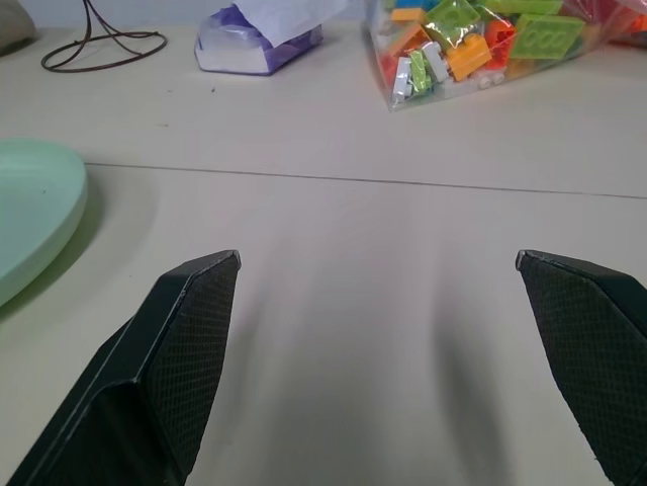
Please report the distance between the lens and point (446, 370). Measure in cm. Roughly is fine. It's roughly 15 centimetres from the lens.
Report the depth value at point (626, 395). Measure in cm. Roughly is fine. It's roughly 7 centimetres from the lens.
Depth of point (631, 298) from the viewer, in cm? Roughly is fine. Close to 7 centimetres.
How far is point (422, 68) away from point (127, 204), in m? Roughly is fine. My estimate is 0.24 metres.
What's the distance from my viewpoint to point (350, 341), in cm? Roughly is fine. Looks like 16 centimetres.
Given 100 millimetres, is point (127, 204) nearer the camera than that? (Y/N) N.
